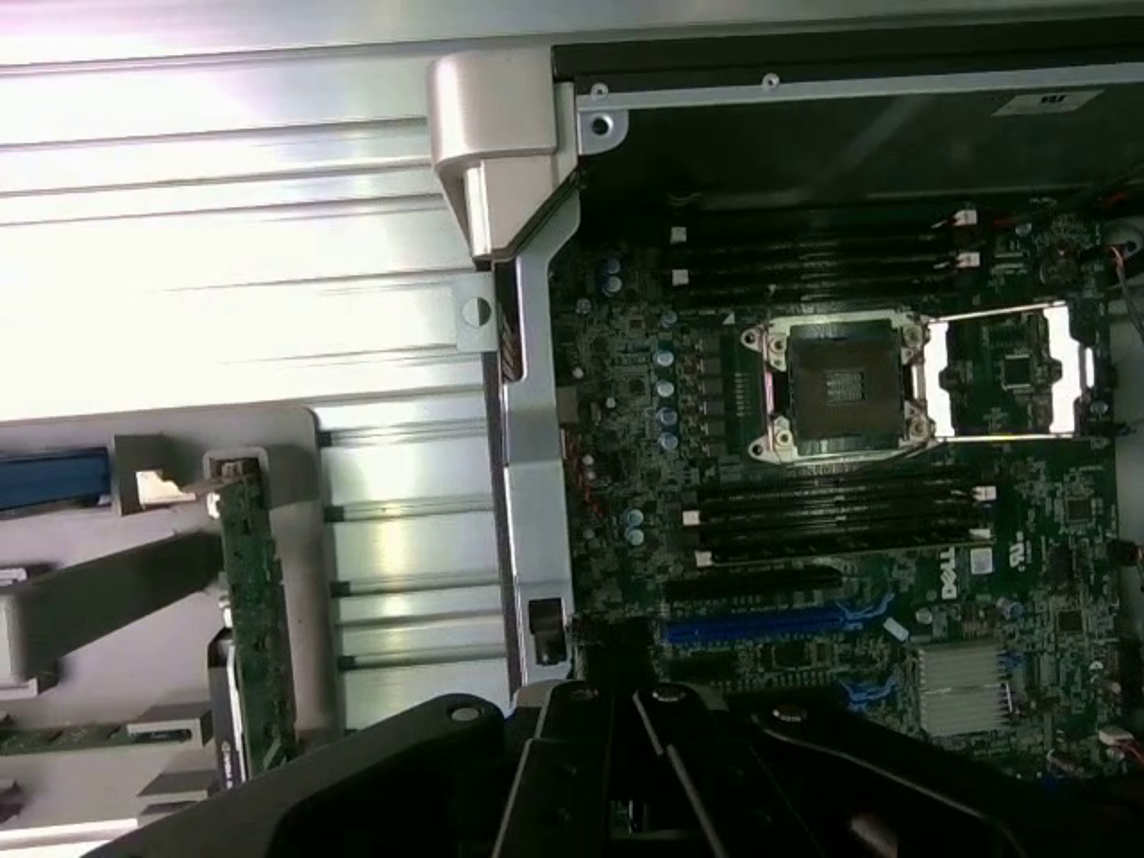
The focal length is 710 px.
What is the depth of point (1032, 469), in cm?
36.0
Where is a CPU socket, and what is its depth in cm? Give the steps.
Location: (844, 376)
Edge pixels: (763, 391), (920, 381)
Size in pixels = √((920 - 763)² + (391 - 381)²) = 157 px
Actual size ≈ 8.0 cm
Depth = focal length × actual size / size in pixels = 710 × 8.0 / 157 = 36.2 cm
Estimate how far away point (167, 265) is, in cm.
36.2
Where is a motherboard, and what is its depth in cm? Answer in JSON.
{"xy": [835, 419], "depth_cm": 35.4}
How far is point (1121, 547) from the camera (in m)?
0.357
